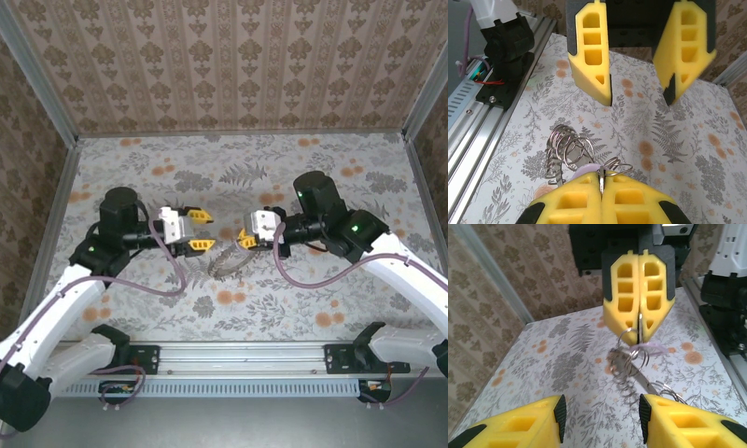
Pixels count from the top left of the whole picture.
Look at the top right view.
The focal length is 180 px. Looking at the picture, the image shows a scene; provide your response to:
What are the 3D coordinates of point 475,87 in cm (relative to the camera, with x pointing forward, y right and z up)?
(41.1, -28.0, 5.6)

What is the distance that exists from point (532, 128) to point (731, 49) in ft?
2.492

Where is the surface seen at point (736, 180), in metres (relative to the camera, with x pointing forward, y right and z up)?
(0.469, 0.358, -0.178)

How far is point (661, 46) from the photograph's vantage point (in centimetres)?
14.1

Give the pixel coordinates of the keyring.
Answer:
(565, 148)

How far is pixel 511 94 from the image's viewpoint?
0.415 metres

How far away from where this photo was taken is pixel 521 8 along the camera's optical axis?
63.6cm

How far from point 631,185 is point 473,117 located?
40.1 cm

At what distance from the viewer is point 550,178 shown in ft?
1.089

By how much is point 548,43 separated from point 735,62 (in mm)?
719

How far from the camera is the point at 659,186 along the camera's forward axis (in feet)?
1.308

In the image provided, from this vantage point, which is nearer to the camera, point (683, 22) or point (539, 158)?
point (683, 22)

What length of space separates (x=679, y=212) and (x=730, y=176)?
0.541 m

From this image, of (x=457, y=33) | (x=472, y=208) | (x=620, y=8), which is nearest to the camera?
(x=620, y=8)

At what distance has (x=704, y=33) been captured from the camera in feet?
0.372

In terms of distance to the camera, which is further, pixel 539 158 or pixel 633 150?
pixel 633 150

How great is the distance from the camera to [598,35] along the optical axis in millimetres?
115

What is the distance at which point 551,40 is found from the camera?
1.919ft
